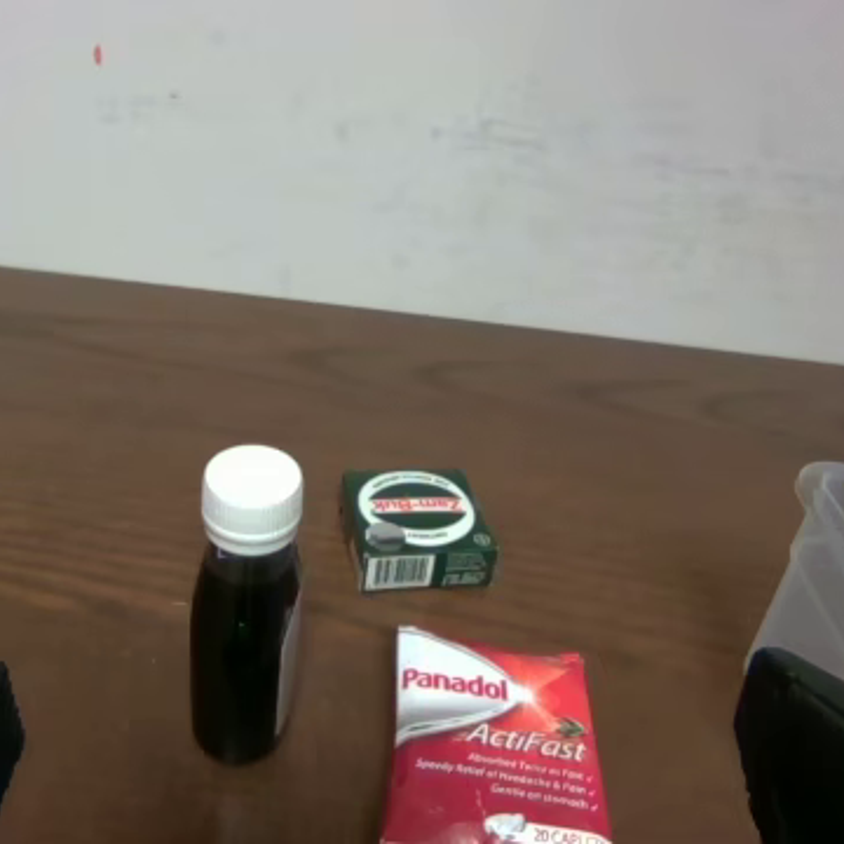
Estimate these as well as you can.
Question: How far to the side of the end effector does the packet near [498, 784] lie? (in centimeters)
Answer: Right 4.3 cm.

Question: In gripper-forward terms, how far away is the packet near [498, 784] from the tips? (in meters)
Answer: 0.090 m.

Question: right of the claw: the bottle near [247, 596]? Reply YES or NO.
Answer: NO.

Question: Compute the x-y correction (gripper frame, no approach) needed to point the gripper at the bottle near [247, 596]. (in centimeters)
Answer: Left 3.3 cm; down 7.5 cm.

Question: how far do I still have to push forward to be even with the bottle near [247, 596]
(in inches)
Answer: 4.4 in.

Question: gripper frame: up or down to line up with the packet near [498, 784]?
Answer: Down.

